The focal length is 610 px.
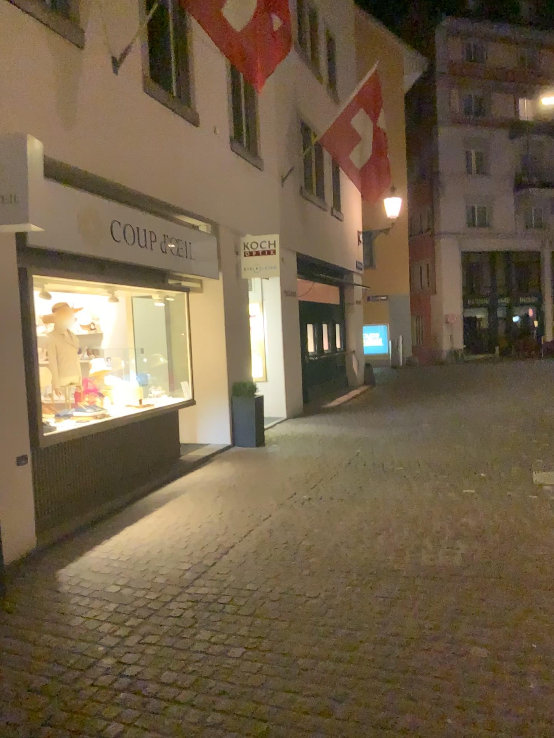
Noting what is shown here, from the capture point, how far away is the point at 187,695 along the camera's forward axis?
2.80m

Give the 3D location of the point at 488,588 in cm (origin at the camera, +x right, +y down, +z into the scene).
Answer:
(123, 132, 357)

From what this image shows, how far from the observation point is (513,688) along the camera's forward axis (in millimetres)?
2602

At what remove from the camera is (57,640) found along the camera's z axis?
3.39 metres

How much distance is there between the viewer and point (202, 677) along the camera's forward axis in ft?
9.60

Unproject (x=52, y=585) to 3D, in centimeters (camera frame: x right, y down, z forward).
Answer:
(-148, 148, 404)

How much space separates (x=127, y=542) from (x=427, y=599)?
2.38m

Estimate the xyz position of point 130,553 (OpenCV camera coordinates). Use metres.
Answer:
(-1.08, 1.43, 4.53)

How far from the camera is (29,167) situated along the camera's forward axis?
157 inches

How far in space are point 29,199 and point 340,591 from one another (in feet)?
10.4

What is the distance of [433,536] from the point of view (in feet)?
14.6

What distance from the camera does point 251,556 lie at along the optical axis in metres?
4.38

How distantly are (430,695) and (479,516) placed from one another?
2362 mm

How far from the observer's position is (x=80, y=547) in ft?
15.2

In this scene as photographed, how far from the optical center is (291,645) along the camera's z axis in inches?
123
